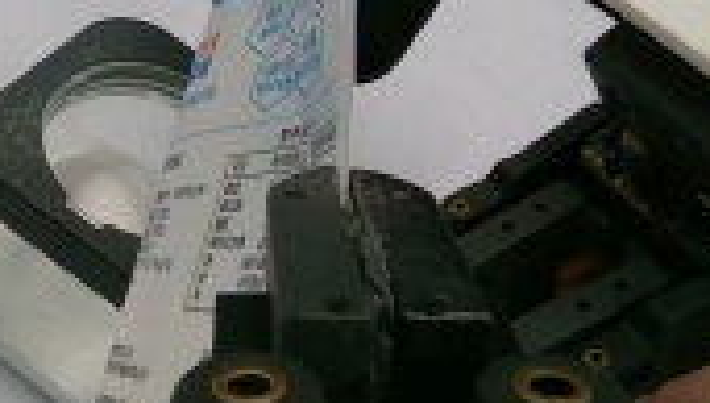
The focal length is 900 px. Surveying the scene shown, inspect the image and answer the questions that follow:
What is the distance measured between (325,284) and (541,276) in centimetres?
16.7

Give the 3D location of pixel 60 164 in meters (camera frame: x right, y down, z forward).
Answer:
(-0.074, -0.009, 0.220)

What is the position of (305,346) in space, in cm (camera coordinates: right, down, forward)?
(-0.5, 1.3, 8.1)

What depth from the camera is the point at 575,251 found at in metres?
0.24

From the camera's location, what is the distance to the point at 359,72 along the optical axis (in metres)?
0.25

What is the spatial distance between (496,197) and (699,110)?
0.06 metres

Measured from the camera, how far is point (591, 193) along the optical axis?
0.23 meters

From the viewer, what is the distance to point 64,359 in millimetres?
239

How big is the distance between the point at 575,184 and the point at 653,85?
4.9 cm

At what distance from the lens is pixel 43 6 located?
347 mm

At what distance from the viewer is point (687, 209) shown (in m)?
0.22

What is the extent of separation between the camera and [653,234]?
218 millimetres

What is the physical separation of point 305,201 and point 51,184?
0.375 feet

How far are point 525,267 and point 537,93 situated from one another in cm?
22.3

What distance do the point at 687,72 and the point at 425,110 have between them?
0.21m

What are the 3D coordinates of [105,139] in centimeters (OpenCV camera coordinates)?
(-6.6, -1.6, 23.3)

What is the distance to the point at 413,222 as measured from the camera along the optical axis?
10.3cm

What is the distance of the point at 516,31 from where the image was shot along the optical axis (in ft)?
1.55
